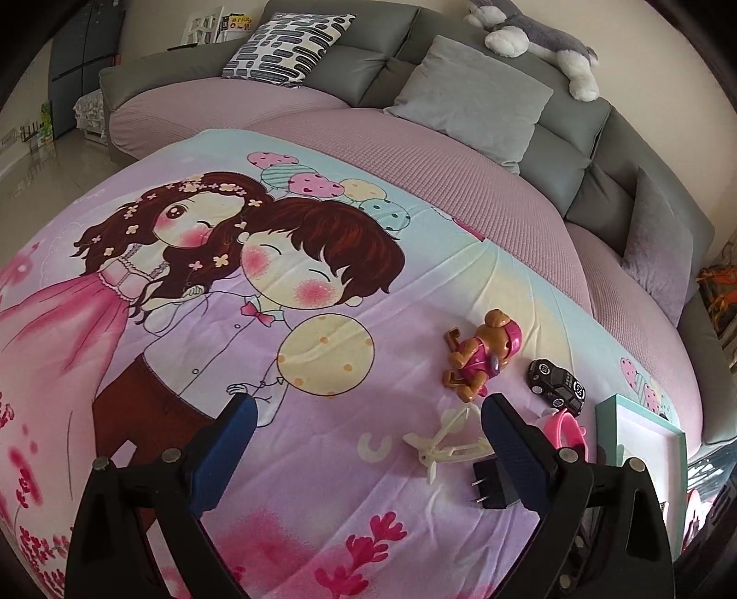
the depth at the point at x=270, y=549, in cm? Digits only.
10.5

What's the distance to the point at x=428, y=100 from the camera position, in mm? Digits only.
573

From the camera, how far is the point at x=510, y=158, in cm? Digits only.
60.3

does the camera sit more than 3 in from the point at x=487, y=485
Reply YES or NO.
YES

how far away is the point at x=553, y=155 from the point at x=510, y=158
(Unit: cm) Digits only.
21.5

